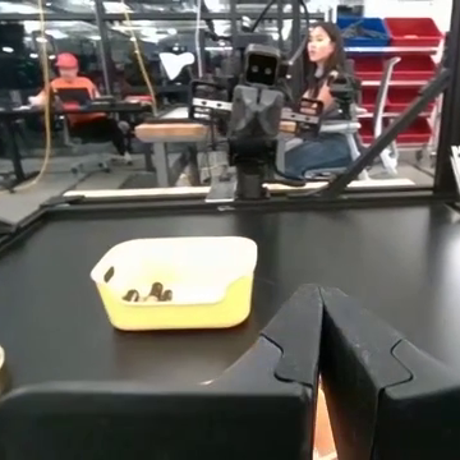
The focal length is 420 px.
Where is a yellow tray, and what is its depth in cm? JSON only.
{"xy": [176, 284], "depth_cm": 48.1}
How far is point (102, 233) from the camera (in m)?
0.664
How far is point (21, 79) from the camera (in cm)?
344.0
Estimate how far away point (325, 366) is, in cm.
9.0
